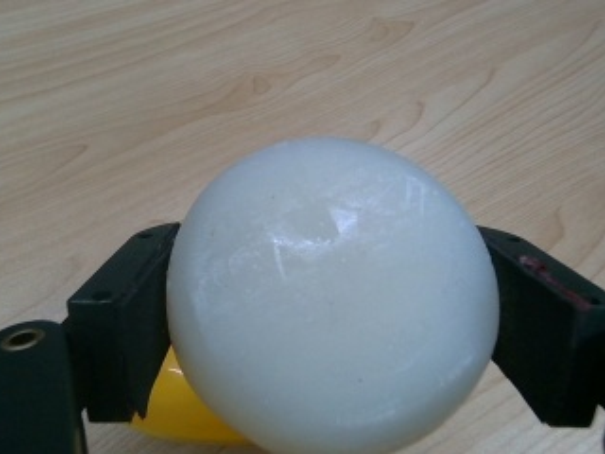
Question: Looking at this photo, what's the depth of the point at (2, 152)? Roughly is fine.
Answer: Roughly 20 cm

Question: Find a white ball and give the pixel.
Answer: (329, 296)

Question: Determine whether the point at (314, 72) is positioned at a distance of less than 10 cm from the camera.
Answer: No

